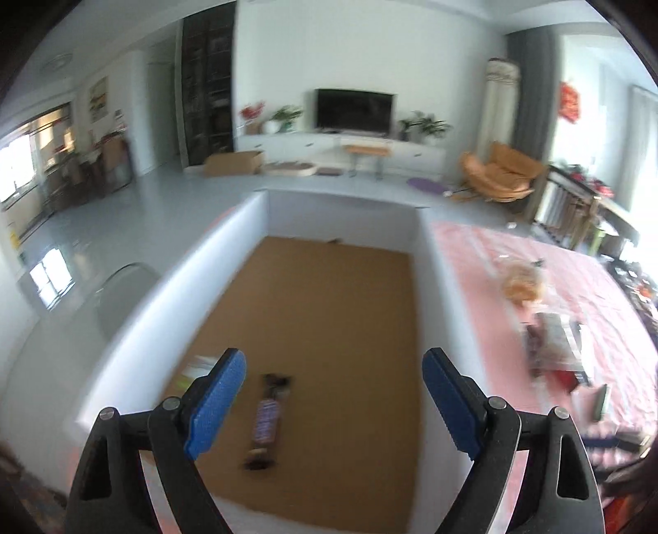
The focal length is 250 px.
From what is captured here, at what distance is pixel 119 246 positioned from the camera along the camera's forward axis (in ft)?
4.89

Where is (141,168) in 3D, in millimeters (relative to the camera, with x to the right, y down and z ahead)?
(-2878, -1733, 2734)

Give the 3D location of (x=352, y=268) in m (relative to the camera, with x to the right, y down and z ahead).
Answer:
(0.031, -0.022, 0.398)

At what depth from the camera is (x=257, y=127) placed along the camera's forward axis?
2.46 metres

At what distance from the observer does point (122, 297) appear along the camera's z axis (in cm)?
107.6

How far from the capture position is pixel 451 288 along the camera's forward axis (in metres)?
0.26

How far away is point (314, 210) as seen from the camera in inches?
16.62

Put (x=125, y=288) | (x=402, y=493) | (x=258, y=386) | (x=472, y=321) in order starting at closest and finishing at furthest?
(x=402, y=493) < (x=258, y=386) < (x=472, y=321) < (x=125, y=288)

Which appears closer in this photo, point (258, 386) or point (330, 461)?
point (330, 461)

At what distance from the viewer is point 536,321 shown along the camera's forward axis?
33.6cm

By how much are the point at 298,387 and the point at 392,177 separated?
2681 mm

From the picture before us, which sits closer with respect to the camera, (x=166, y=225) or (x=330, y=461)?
(x=330, y=461)

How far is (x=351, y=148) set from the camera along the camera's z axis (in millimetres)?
2317

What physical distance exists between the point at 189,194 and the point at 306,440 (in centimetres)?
265.4

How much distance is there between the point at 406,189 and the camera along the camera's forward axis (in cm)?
222.8

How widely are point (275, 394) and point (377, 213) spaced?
0.32 meters

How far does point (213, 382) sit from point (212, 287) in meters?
0.27

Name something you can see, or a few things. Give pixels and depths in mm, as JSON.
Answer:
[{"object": "dark snack bar", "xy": [267, 418], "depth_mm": 214}, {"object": "blurred green-and-white packet", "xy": [197, 365], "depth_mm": 252}, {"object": "white-walled box", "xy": [432, 296], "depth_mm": 285}, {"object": "bread bag", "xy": [522, 283], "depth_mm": 357}]
